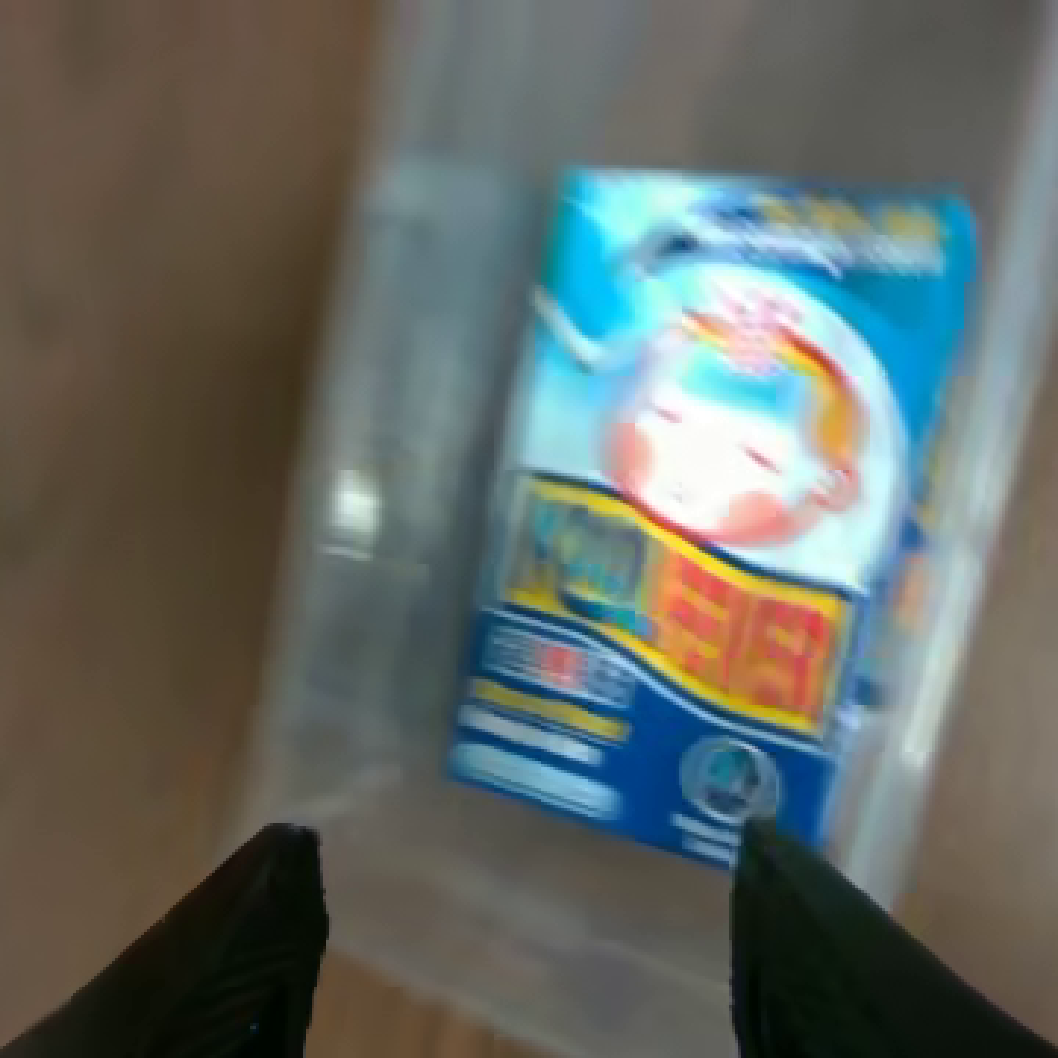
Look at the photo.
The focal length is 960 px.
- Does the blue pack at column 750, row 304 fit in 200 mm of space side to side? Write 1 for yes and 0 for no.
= 1
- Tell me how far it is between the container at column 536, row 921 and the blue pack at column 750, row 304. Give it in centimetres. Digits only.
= 19.4
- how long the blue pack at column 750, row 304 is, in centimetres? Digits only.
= 16.9
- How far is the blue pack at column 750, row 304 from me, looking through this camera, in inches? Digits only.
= 9.4
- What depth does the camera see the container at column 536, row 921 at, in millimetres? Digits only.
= 295
